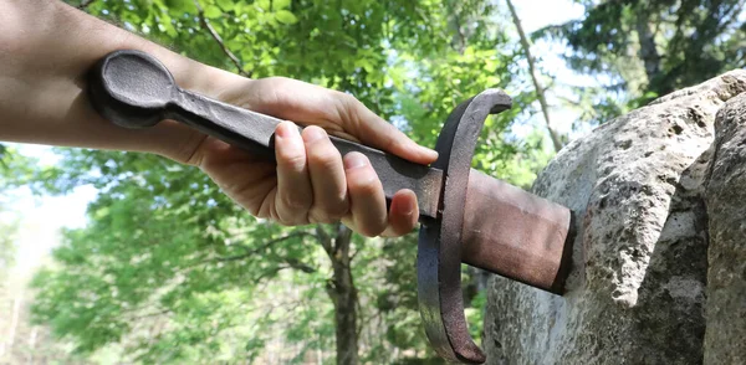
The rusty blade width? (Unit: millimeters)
About 72 mm.
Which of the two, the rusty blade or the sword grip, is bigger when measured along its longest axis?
The sword grip.
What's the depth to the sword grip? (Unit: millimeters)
About 481 mm.
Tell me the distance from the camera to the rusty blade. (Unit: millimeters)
About 589 mm.
